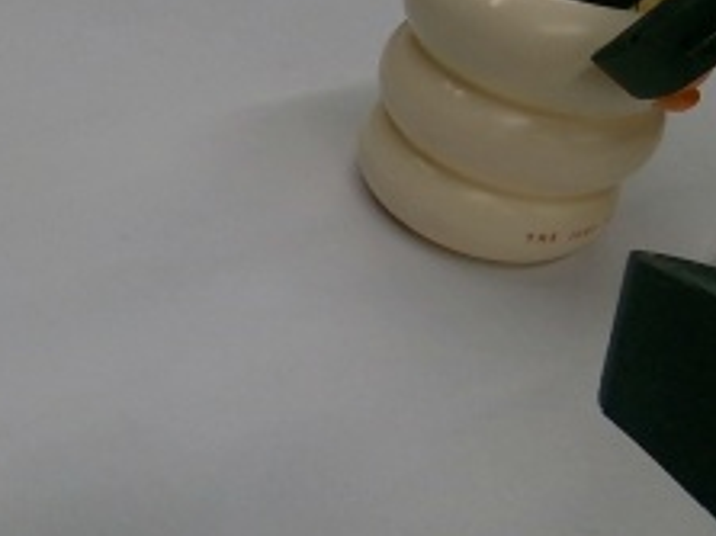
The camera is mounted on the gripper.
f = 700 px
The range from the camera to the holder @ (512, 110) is 23.5 cm.
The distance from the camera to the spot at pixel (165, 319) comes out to 21.8 cm.
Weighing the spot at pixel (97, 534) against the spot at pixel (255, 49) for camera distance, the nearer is the spot at pixel (97, 534).
